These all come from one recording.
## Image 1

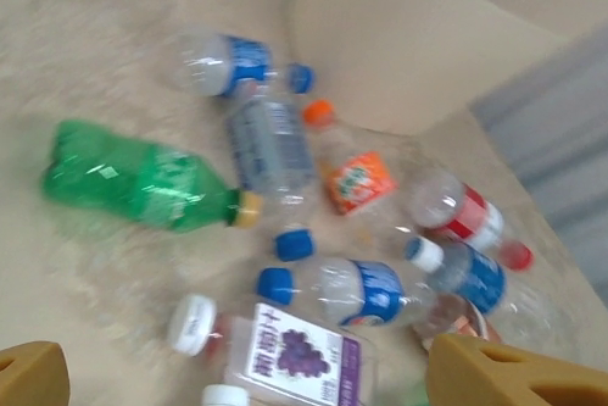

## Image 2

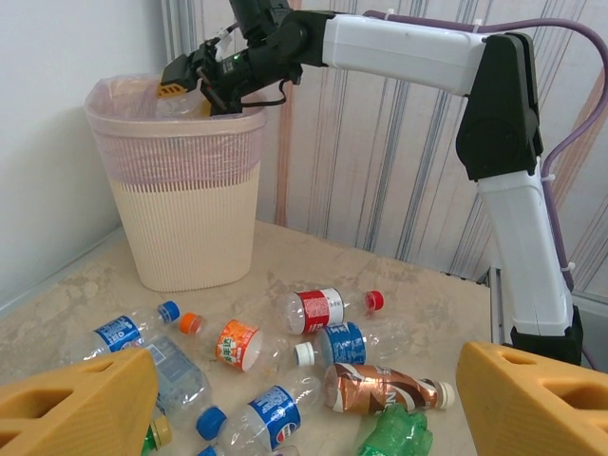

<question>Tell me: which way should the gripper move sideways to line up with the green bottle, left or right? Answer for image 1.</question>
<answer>Left</answer>
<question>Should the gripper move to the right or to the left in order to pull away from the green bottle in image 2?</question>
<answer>Left</answer>
